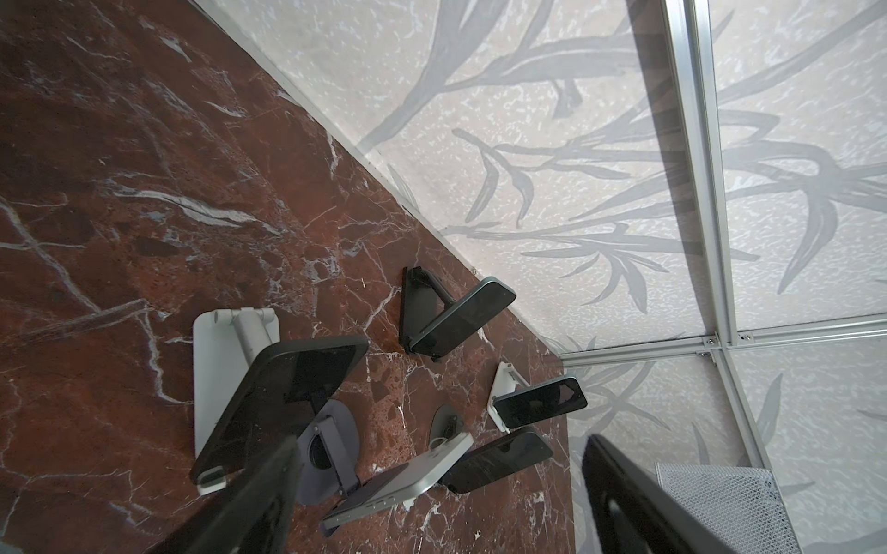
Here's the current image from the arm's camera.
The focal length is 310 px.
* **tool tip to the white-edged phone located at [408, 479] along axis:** 0.076m
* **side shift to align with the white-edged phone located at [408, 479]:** left: 0.022m
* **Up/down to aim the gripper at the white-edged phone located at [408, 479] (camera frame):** down
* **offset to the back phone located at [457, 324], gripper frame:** right: 0.025m, then down: 0.147m, then forward: 0.275m
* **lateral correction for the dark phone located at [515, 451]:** right
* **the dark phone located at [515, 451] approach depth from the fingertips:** 0.188m
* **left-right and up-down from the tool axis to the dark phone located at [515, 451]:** right: 0.093m, then down: 0.262m
